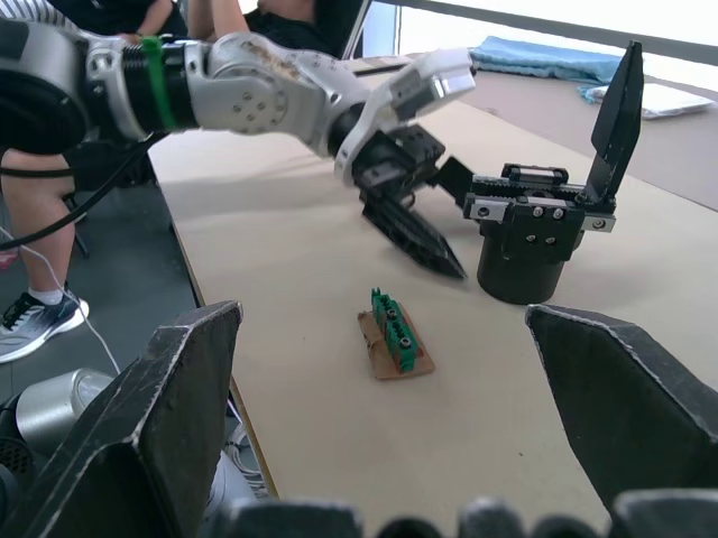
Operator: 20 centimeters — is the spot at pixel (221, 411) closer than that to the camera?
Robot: yes
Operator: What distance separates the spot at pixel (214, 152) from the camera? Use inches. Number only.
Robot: 17.4
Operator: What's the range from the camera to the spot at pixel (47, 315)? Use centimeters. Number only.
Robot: 118.6
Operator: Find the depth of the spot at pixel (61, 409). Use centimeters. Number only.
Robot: 34.0
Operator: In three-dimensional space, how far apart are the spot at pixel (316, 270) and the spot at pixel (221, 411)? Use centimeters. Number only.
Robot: 19.6
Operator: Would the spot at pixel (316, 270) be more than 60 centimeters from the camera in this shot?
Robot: no
